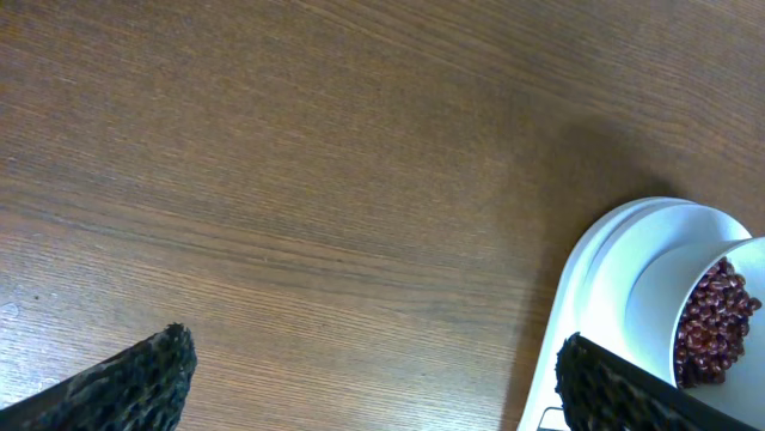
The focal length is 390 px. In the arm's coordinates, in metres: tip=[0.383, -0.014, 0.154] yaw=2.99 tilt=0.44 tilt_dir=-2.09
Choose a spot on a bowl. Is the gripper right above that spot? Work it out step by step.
Bowl: pixel (671, 277)
Where the gripper would land: (339, 256)
Gap right in the picture ≈ 0.192 m
Gap up in the picture ≈ -0.006 m
Picture right, in the arm's axes = (cos(yaw), sin(yaw)) = (cos(2.99), sin(2.99)) = (-0.989, 0.151)
Picture up, in the arm's axes = (-sin(yaw), cos(yaw)) = (-0.151, -0.989)
Move = gap right · picture right + gap up · picture up = 0.192 · (-0.989, 0.151) + (-0.006) · (-0.151, -0.989) = (-0.189, 0.035) m
New position = tip + move = (0.383, -0.014) + (-0.189, 0.035) = (0.194, 0.021) m
Distance to move = √((-0.189)² + 0.035²) = 0.192 m
Lined up (within 0.02 m)? 0.192 ≥ 0.02, so no
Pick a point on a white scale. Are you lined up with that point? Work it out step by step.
White scale: pixel (652, 225)
Where the gripper would land: (339, 256)
Gap right in the picture ≈ 0.201 m
Gap up in the picture ≈ 0.023 m
Picture right, in the arm's axes = (cos(yaw), sin(yaw)) = (cos(2.99), sin(2.99)) = (-0.989, 0.151)
Picture up, in the arm's axes = (-sin(yaw), cos(yaw)) = (-0.151, -0.989)
Move = gap right · picture right + gap up · picture up = 0.201 · (-0.989, 0.151) + 0.023 · (-0.151, -0.989) = (-0.202, 0.008) m
New position = tip + move = (0.383, -0.014) + (-0.202, 0.008) = (0.181, -0.006) m
Distance to move = √((-0.202)² + 0.008²) = 0.202 m
Lined up (within 0.02 m)? 0.202 ≥ 0.02, so no
